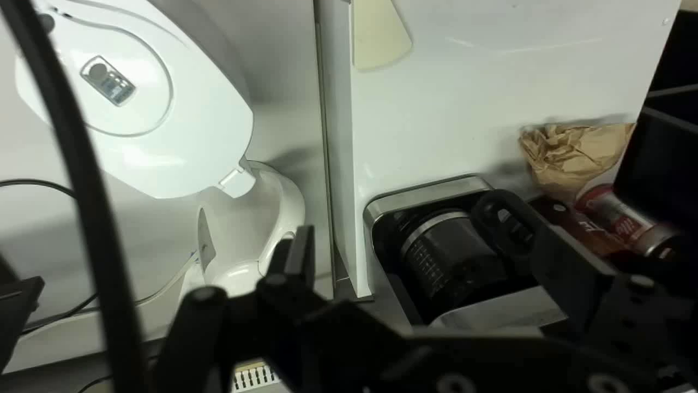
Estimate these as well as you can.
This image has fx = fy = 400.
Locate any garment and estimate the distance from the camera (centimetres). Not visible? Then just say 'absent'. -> absent
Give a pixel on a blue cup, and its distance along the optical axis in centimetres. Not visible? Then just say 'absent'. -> absent
Give a pixel on a carafe, and its distance along the optical axis in centimetres. Not visible? Then just say 'absent'. -> column 452, row 256, 55.6 centimeters
